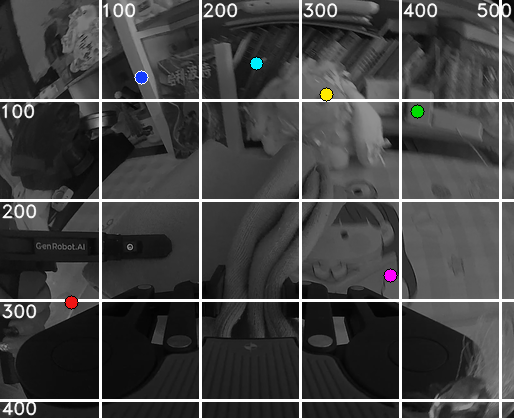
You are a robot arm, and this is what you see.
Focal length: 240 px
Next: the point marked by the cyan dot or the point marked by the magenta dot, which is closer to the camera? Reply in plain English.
The point marked by the magenta dot, by the look of it.

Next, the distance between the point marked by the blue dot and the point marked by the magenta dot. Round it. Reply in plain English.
~58 centimeters

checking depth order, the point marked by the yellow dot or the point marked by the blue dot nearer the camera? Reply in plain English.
the point marked by the yellow dot

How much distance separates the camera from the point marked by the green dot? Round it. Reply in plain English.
Estimated at 35 centimeters.

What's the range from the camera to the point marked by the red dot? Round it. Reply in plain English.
About 29 centimeters.

